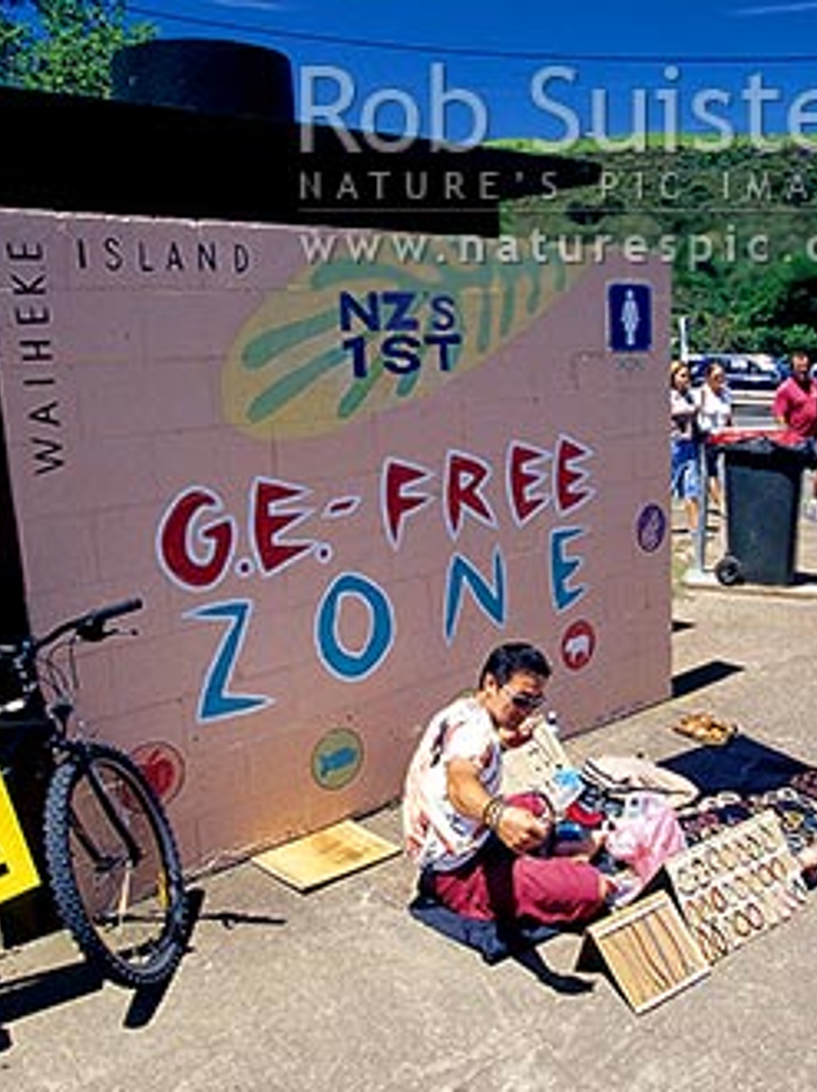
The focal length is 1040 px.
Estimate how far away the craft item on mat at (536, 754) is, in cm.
389.3
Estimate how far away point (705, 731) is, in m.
5.289
